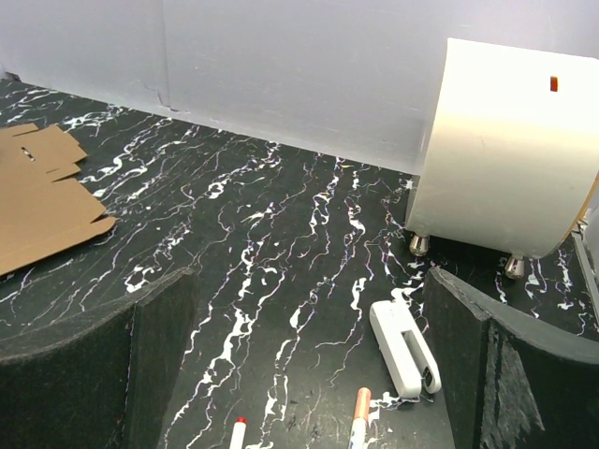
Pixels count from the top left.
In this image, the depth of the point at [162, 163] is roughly 667 mm.
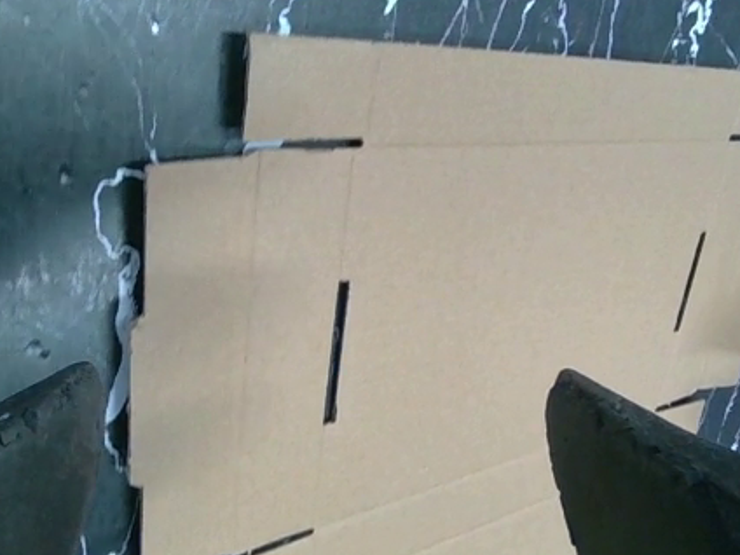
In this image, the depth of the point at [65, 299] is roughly 180 mm.
